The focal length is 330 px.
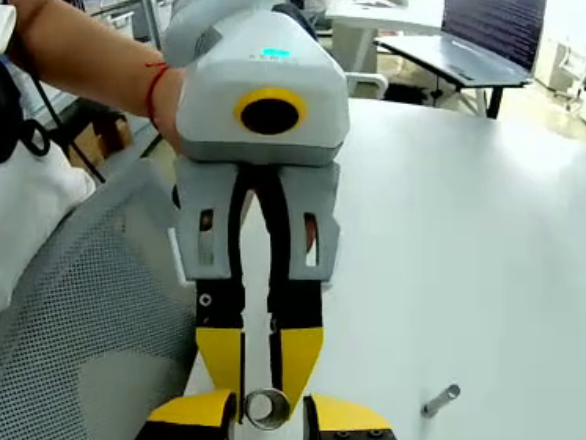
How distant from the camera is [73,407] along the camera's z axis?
0.655ft

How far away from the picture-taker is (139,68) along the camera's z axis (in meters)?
0.217

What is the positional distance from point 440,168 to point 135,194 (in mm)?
454

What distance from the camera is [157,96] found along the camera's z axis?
0.207 meters

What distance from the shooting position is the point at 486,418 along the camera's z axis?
23.5 centimetres

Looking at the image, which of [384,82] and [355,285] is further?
[384,82]

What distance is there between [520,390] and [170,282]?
38.8 cm

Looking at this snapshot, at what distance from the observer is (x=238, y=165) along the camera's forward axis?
0.162 metres

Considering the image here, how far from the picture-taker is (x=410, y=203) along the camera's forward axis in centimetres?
44.9

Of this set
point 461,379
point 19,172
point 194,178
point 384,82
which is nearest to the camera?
point 194,178

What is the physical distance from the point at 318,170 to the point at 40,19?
29.5cm

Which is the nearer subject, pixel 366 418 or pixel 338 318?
pixel 366 418

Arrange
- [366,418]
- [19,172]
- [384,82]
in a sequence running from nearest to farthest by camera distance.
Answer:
[366,418] → [19,172] → [384,82]

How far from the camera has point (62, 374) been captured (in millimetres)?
204

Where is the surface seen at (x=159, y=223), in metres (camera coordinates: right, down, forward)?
(-0.137, 0.003, 0.325)

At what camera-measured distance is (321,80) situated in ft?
0.375

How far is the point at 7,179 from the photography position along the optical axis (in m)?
0.161

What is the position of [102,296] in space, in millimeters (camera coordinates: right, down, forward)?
(-170, 68, 260)

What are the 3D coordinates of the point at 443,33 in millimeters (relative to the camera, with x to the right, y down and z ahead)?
(458, -551, 807)

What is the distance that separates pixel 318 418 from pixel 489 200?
0.480 m

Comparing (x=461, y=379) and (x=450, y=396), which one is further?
(x=461, y=379)

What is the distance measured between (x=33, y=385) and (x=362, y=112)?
686mm

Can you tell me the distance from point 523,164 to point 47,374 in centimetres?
76.5
